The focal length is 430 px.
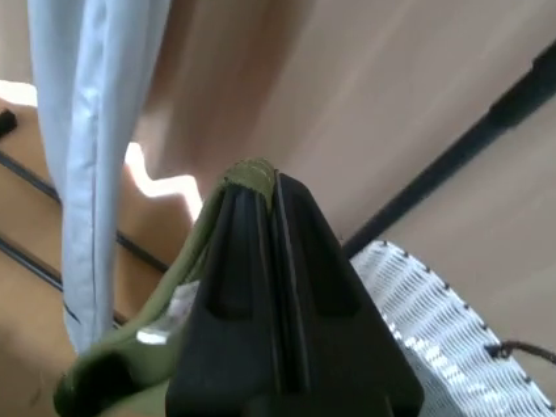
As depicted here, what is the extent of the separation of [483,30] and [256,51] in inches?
12.48

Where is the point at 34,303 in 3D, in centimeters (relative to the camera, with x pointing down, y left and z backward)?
(17.5, 44.4, -73.3)

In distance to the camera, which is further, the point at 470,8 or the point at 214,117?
the point at 214,117

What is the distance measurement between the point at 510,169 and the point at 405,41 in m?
0.274

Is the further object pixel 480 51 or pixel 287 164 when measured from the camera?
pixel 287 164

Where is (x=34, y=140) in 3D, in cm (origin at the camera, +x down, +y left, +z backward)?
(-14.7, 53.0, -87.2)

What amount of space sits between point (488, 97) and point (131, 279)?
2.308 feet

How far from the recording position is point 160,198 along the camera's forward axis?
966 mm

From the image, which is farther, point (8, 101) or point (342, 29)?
point (8, 101)

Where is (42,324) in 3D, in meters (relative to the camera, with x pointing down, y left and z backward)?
(0.210, 0.423, -0.723)

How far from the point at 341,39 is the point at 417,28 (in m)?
0.102

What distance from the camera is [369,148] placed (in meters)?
0.742

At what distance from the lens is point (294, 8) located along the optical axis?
604 millimetres

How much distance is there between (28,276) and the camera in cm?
74.7

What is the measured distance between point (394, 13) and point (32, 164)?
74.2 centimetres

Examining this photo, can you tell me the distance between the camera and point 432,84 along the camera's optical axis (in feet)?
2.054

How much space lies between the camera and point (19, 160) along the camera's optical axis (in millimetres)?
836

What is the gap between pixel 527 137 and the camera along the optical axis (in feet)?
2.142

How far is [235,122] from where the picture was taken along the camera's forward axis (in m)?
0.801

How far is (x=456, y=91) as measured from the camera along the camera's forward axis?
62.1 centimetres

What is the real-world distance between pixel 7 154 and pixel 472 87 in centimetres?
86.7
